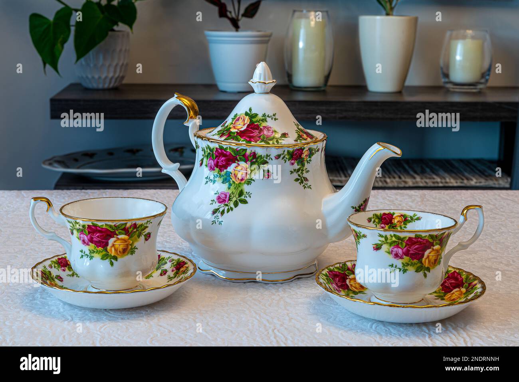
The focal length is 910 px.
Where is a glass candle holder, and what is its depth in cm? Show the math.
Location: (309, 50)
Endpoints: (306, 89), (311, 10)
Size in the image = √((311 − 306)² + (89 − 10)²) = 79 px
Physical size ≈ 15.6 cm
Depth = focal length × physical size / size in the image = 910 × 15.6 / 79 = 179.7 cm
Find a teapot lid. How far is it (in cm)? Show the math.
Location: (262, 117)
Endpoints: (231, 112), (325, 135)
Size in the image = √((325 − 231)² + (135 − 112)²) = 97 px
Physical size ≈ 8.9 cm
Depth = focal length × physical size / size in the image = 910 × 8.9 / 97 = 83.5 cm
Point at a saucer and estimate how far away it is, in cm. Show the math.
Location: (403, 313)
Endpoints: (317, 283), (479, 297)
Size in the image = √((479 − 317)² + (297 − 283)²) = 163 px
Physical size ≈ 13.6 cm
Depth = focal length × physical size / size in the image = 910 × 13.6 / 163 = 75.9 cm
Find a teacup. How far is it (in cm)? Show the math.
Location: (108, 238)
Endpoints: (29, 216), (155, 250)
Size in the image = √((155 − 29)² + (250 − 216)²) = 131 px
Physical size ≈ 11.0 cm
Depth = focal length × physical size / size in the image = 910 × 11.0 / 131 = 76.4 cm
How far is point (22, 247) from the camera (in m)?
0.90
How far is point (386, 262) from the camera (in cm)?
74.0
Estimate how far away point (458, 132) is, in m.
2.02
